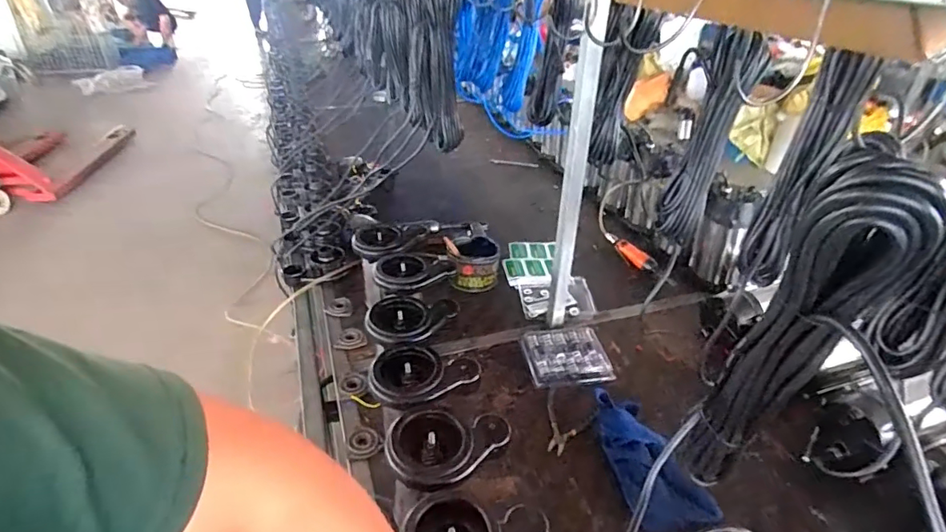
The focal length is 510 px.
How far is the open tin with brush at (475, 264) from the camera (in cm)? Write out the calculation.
Opposite edges: (472, 235), (472, 293)
Actual span parallel to the image plane: about 14.9 cm
Apparent span = 293 - 235 = 58 px
Distance from the camera = focal length * actual span / apparent span = 510 * 14.9 / 58 = 131.0 cm
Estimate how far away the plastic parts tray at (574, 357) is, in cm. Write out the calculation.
Opposite edges: (526, 361), (606, 352)
Actual span parallel to the image plane: about 17.1 cm
Apparent span = sqrt((606 - 526)^2 + (361 - 352)^2) = 81 px
Distance from the camera = focal length * actual span / apparent span = 510 * 17.1 / 81 = 107.7 cm
